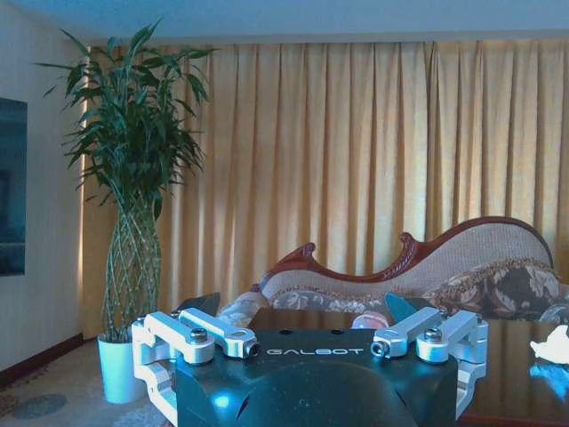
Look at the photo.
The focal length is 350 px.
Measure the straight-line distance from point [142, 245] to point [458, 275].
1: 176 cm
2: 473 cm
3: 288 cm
1
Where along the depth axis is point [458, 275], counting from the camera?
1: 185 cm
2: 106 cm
1
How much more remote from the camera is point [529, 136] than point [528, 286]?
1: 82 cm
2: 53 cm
1
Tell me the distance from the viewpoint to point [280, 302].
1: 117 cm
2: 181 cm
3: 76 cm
2
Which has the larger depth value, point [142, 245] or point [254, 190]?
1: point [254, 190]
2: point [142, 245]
1
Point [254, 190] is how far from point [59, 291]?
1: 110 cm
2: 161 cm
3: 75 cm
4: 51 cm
2
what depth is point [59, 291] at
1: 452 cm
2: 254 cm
2
